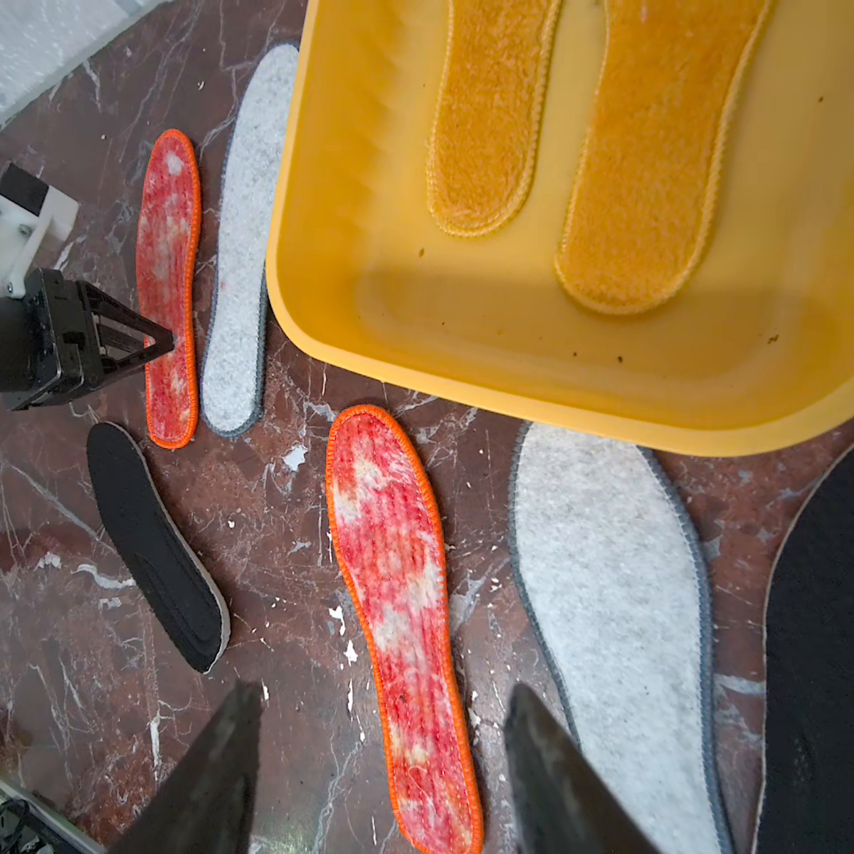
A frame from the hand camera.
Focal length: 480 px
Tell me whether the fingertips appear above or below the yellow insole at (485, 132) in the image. below
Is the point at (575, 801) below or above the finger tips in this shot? below
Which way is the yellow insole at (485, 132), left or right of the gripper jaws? right
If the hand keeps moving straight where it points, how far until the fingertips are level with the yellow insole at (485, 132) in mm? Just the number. 227
